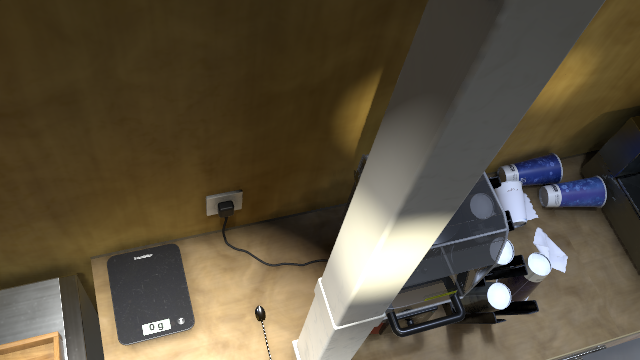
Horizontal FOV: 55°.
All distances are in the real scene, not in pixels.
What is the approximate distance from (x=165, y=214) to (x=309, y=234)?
1.233 feet

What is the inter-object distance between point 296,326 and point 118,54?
785 millimetres

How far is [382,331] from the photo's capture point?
4.602 feet

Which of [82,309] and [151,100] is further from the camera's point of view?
[82,309]

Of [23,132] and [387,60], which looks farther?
[387,60]

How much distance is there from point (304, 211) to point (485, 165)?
3.235 ft

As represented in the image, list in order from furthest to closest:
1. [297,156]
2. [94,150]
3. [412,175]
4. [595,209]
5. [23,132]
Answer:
[595,209] > [297,156] > [94,150] > [23,132] > [412,175]

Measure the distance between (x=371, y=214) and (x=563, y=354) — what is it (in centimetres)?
99.3

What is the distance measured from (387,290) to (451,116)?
18.18 inches

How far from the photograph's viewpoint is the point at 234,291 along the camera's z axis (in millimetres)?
1464

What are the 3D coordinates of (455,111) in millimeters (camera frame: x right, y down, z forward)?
(115, -58, 520)

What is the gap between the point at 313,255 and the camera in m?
1.541

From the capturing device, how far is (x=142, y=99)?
3.365 ft

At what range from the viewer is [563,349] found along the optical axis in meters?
1.507

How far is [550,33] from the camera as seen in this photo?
461mm

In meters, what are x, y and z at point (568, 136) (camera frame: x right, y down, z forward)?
(0.685, -0.120, 1.691)

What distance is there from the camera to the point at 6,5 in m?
0.789

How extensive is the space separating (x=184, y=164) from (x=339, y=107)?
1.089 feet

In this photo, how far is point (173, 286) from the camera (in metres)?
1.431

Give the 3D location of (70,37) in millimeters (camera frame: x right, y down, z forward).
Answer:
(-352, -201, 866)

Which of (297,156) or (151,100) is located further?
(297,156)

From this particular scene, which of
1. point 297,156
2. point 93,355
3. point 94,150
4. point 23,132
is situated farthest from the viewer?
point 93,355

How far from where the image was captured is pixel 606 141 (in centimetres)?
180.6
